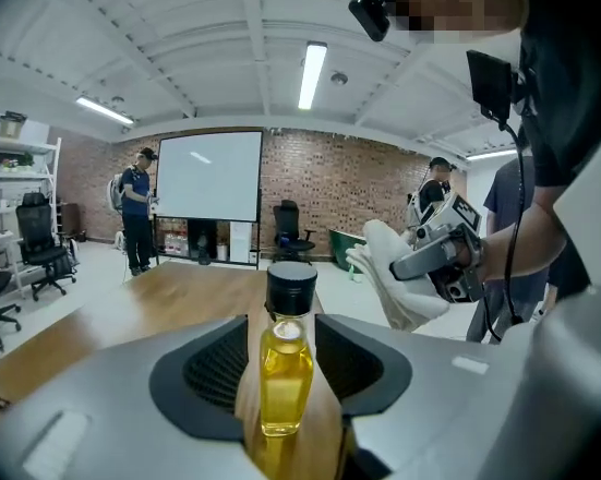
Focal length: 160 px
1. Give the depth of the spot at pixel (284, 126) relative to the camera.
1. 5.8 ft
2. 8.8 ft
2
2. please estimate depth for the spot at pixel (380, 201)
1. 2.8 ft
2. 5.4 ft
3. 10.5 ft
3
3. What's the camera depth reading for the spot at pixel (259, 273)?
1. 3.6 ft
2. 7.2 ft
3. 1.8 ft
3
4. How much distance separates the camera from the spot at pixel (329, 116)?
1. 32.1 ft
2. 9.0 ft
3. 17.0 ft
2
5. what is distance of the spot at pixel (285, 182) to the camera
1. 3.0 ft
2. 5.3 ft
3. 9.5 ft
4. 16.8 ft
3
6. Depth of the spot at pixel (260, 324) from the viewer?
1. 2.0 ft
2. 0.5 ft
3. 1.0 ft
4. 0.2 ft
3
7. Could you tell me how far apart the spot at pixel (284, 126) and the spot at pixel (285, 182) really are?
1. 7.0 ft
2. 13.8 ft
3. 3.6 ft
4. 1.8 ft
3
